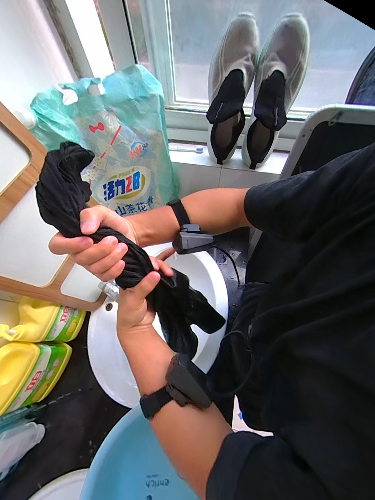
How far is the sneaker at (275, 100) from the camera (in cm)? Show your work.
Edges: (295, 12), (258, 167)
Real size across the view ≈ 37.7 cm
Size in pixels = √((295 − 258)² + (167 − 12)²) = 159 px
Focal length ≈ 180 px
Depth = focal length × real size / size in pixels = 180 × 37.7 / 159 = 42.7 cm
